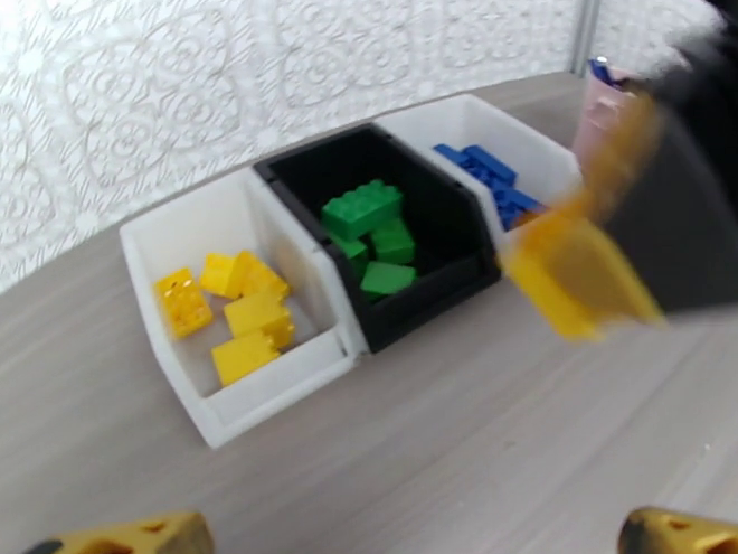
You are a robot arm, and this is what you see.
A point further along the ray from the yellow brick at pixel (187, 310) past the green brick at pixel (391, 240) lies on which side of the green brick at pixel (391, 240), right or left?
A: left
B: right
B
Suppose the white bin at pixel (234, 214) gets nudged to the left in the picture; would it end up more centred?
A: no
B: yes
A
